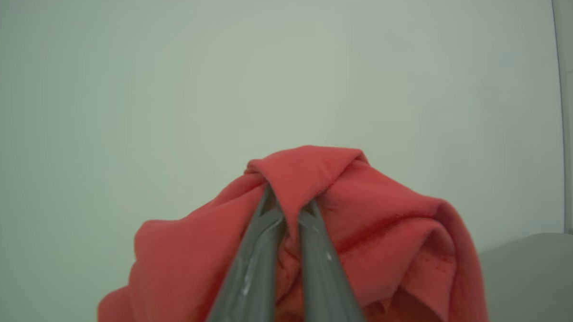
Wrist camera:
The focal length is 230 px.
Which one is more in the foreground, the spot at [43, 35] or the spot at [394, 74]?
A) the spot at [394, 74]
B) the spot at [43, 35]
-> B
Tell me which of the spot at [137, 13] and the spot at [542, 140] is more distant from the lens.
A) the spot at [542, 140]
B) the spot at [137, 13]
-> A
Along the viewing direction, how far away is the spot at [95, 231]?
A) 85 cm
B) 46 cm
-> B
